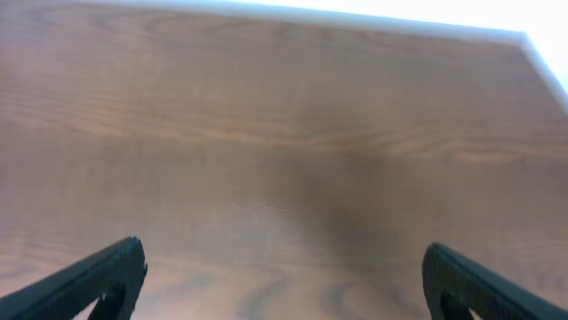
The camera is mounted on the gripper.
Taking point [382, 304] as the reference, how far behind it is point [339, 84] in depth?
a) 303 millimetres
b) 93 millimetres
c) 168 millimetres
c)

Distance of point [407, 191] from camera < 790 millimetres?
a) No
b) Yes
b)

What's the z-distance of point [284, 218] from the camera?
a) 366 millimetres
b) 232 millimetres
a)

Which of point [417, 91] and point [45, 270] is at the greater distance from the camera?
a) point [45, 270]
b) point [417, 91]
b)

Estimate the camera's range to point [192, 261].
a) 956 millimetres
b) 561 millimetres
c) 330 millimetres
c)

